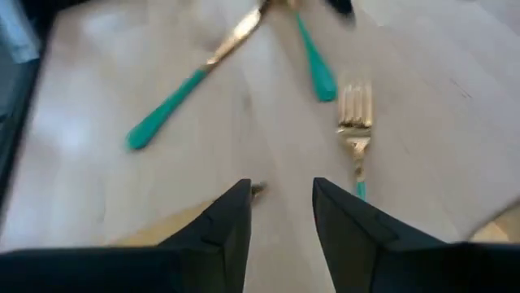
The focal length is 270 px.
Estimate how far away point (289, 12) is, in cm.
29.3
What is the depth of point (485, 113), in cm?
19.5
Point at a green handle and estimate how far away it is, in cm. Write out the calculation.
Pixel: (140, 137)
Edges: (128, 147), (204, 71)
Size in the image = √((204 − 128)² + (147 − 71)²) = 107 px
Physical size ≈ 10.2 cm
Depth = focal length × physical size / size in the image = 270 × 10.2 / 107 = 25.7 cm
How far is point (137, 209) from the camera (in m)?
0.20
